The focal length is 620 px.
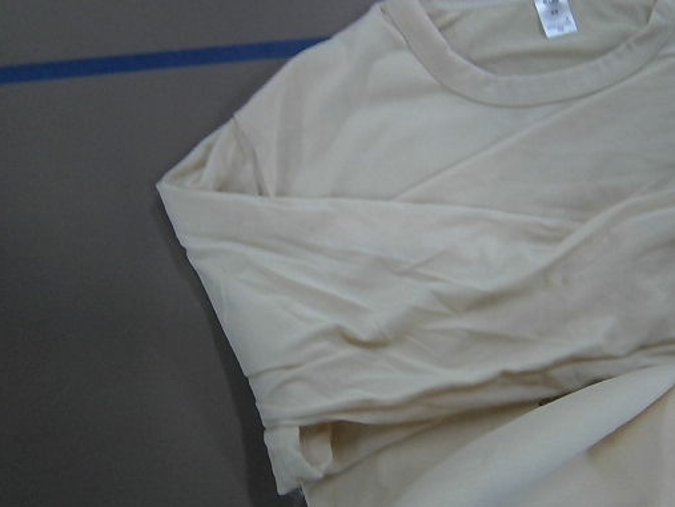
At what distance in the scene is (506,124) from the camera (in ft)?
1.186

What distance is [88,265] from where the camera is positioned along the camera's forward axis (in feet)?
1.095

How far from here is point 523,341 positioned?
33.0cm

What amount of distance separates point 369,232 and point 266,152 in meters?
0.073

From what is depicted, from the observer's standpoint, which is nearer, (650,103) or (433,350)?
(433,350)

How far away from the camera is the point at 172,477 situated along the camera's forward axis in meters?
0.323

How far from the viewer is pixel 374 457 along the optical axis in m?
0.324

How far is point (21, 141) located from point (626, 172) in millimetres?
341

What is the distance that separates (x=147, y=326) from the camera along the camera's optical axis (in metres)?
0.333

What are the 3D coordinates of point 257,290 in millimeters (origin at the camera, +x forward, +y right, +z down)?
(318, -41, 19)

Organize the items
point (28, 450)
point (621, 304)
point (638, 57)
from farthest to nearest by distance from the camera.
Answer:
point (638, 57)
point (621, 304)
point (28, 450)

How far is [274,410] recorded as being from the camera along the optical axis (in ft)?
0.989

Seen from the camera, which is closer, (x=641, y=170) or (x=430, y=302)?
(x=430, y=302)

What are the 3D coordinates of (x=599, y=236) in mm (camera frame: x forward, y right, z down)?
(352, 150, -10)

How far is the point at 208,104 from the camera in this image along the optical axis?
1.153 feet

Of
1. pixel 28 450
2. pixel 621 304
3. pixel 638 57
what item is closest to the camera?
pixel 28 450

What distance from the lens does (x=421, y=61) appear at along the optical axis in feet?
1.191

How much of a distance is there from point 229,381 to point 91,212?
118 mm

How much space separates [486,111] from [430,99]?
0.110 ft

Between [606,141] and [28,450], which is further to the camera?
[606,141]

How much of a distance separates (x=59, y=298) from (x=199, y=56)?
0.505 ft

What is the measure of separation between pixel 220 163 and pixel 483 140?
0.151 m

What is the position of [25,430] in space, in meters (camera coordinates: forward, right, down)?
(0.320, -0.160, 0.091)
